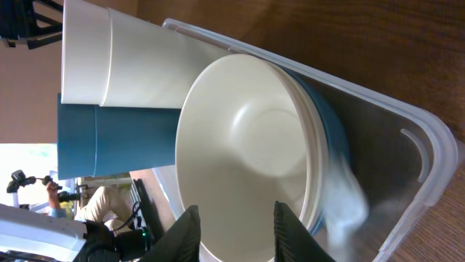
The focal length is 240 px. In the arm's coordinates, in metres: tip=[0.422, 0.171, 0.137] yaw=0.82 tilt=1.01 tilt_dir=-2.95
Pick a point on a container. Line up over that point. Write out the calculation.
Container: at (86, 17)
Where the gripper would land: (324, 197)
Offset right in the image ~ -0.126 m
Offset up in the image ~ 0.128 m
Image right, in the arm's axes = (cos(yaw), sin(yaw)) = (cos(0.82), sin(0.82)) = (0.682, 0.731)
Image up, in the arm's axes = (-sin(yaw), cos(yaw)) = (-0.731, 0.682)
Move = offset right * image right + offset up * image up = -0.126 * (0.682, 0.731) + 0.128 * (-0.731, 0.682) = (-0.179, -0.005) m
Target = tip + move = (0.422, 0.171) + (-0.179, -0.005) = (0.243, 0.166) m
Length of the move = sqrt((-0.179)**2 + (-0.005)**2) = 0.179 m
Lined up before moving (within 0.02 m)? 0.179 >= 0.02, so no
